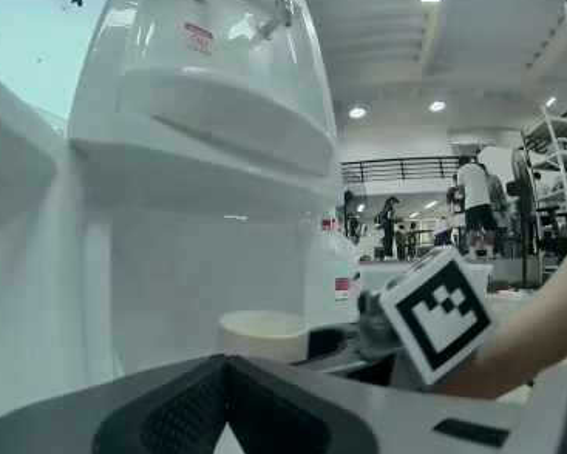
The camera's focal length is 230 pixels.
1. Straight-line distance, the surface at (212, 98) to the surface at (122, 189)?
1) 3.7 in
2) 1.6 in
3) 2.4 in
1) 3.7 in
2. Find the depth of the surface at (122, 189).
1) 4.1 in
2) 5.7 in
2) 5.7 in
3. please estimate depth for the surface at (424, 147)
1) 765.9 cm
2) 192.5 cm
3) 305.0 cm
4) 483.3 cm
1) 765.9 cm
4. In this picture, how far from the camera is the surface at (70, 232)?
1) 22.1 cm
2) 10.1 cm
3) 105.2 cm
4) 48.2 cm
2) 10.1 cm
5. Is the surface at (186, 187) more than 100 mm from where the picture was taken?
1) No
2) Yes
2) Yes
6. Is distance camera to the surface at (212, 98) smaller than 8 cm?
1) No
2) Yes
1) No
